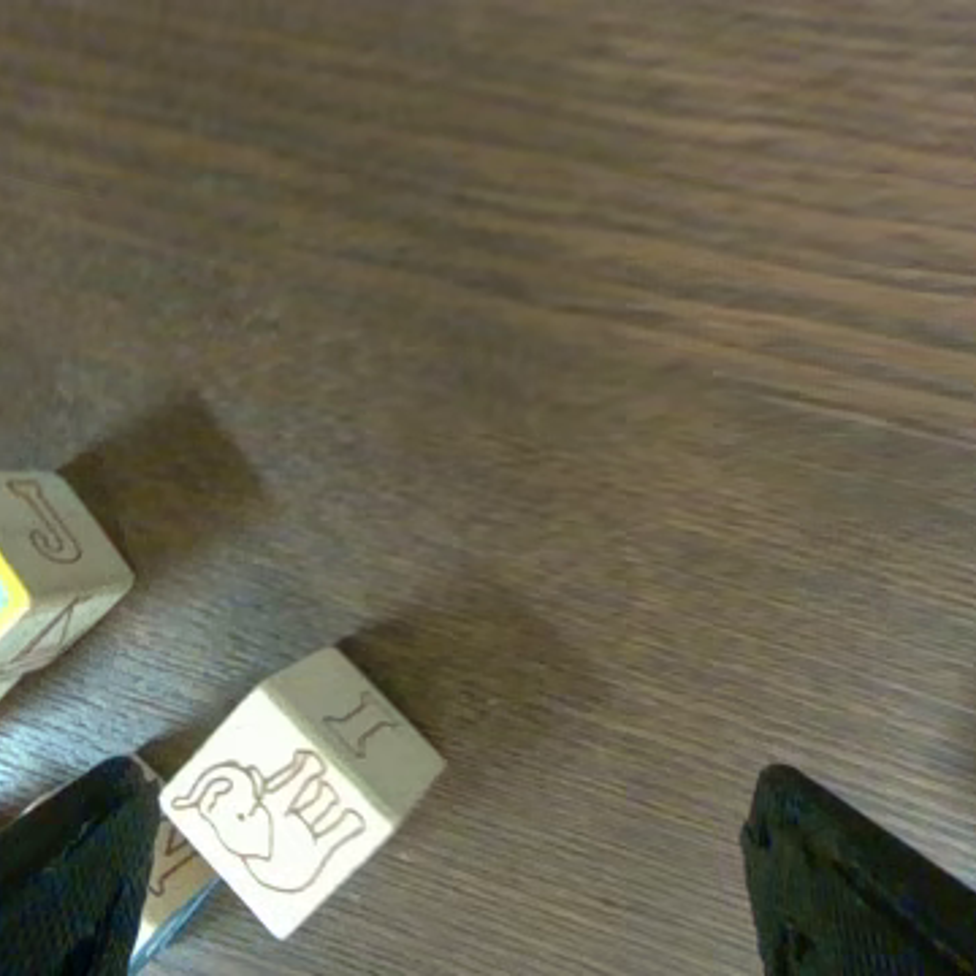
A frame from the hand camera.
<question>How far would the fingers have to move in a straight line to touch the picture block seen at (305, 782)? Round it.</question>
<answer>~2 inches</answer>
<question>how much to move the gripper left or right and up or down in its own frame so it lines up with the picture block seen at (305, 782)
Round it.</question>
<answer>left: 1 inch / down: 1 inch</answer>
